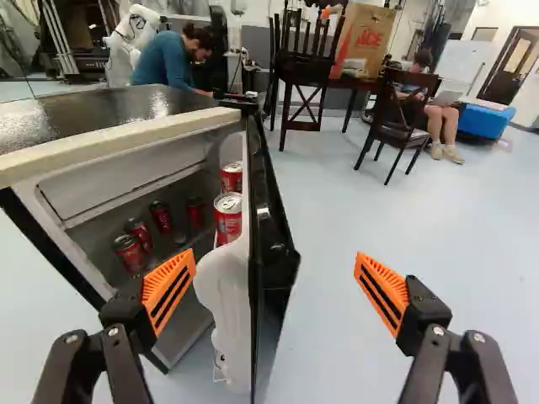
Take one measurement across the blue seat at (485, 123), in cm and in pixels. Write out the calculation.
Real size ≈ 46.6 cm
Edge pixels: (484, 138), (487, 106)
Apparent size = sqrt((487 - 484)^2 + (138 - 106)^2) = 32 px
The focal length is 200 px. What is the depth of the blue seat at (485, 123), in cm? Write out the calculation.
Depth = focal length * real size / apparent size = 200 * 46.6 / 32 = 291.2 cm
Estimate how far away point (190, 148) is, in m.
0.512
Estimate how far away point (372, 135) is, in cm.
194.2
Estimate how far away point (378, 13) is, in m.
1.912
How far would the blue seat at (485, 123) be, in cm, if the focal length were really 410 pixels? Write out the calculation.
Depth = focal length * real size / apparent size = 410 * 46.6 / 32 = 597.1 cm
